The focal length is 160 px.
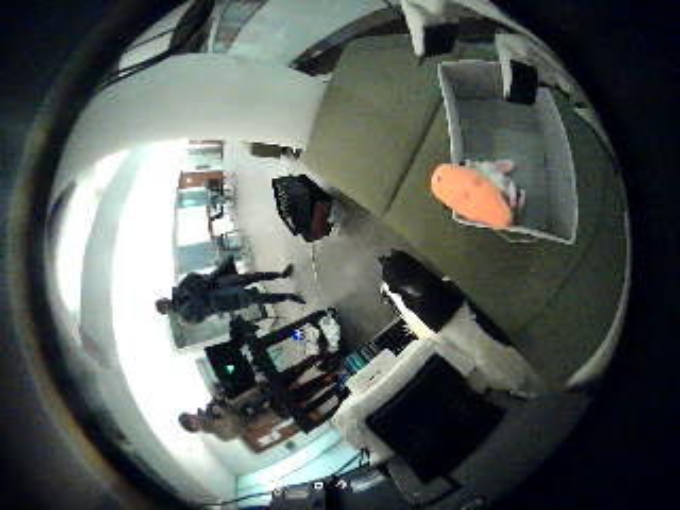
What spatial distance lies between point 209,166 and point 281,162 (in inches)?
248.65

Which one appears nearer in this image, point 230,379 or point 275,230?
point 230,379

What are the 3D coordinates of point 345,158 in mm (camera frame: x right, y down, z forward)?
(33, -375, 587)

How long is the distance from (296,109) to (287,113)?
0.06 m

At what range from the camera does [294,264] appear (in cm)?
204.6

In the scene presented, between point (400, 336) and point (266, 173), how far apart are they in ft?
9.32

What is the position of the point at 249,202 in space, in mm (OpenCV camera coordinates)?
(-2005, -1118, 3309)

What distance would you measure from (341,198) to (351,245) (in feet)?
1.28

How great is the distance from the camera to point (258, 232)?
3044 millimetres

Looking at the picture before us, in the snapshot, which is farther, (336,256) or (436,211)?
(336,256)

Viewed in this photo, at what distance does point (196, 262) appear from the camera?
402.8cm

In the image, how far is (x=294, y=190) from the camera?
35.68 inches

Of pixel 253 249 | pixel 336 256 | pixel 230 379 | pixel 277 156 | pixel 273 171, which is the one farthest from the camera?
pixel 253 249

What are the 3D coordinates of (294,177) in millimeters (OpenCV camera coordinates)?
(-285, -494, 989)

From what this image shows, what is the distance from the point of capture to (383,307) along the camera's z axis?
1.13m

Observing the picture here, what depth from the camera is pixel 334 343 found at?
1177 mm

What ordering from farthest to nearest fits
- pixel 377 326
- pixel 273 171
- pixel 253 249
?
pixel 253 249 → pixel 273 171 → pixel 377 326

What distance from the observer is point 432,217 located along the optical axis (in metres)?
0.41

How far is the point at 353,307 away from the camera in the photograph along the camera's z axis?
1.36 meters

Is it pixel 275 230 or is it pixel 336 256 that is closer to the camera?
pixel 336 256

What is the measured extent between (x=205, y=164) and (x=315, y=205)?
7.77m

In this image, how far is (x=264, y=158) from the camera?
2.39 metres

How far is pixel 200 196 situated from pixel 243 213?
2.84 metres
